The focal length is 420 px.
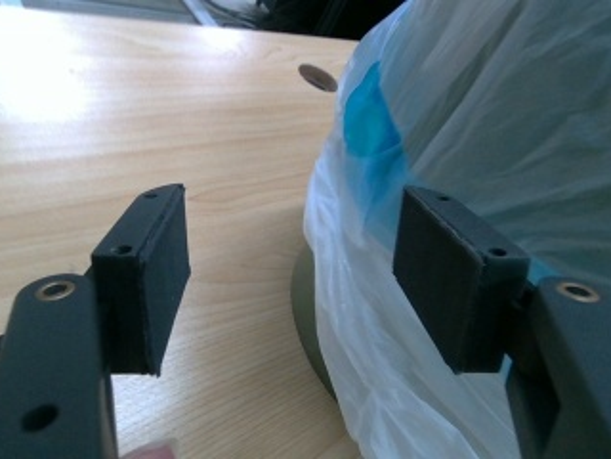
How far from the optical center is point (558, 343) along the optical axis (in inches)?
2.59

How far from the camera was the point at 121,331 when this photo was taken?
0.078 meters

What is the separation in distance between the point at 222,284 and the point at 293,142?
0.164 meters

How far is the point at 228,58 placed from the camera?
0.394 metres

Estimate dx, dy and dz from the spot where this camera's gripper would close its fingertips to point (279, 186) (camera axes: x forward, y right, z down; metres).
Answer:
(0.198, -0.015, -0.027)

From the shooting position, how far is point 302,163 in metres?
0.337

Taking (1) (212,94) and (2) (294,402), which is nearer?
(2) (294,402)

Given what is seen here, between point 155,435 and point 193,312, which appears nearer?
point 155,435

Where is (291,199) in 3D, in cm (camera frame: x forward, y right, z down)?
(30.2, -1.1, -2.2)

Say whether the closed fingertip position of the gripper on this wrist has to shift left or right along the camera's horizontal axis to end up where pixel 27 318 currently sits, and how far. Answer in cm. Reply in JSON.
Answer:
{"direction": "left", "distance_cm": 4.0}

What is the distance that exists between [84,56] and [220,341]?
24.2 cm

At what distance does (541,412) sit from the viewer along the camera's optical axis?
0.229 ft

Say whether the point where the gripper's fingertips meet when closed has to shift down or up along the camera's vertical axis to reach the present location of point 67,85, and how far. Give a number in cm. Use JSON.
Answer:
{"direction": "up", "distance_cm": 9.5}

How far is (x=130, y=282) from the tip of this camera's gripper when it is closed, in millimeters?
46

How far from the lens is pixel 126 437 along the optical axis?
16.1cm

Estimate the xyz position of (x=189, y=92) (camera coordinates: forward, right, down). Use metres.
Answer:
(0.329, -0.094, -0.111)

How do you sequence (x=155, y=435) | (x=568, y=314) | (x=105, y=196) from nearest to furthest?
(x=568, y=314), (x=155, y=435), (x=105, y=196)

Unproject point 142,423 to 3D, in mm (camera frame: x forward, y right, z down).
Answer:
(167, -68, 81)

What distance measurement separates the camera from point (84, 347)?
5.7 centimetres

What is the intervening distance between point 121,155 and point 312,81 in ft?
0.833

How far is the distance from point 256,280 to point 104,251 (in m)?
0.170

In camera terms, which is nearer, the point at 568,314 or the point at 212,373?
the point at 568,314

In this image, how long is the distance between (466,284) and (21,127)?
25.8 centimetres

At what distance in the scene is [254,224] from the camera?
27.0cm

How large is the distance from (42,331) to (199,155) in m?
0.239

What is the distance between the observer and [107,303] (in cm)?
7.5

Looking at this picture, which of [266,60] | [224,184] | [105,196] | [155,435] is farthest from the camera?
[266,60]
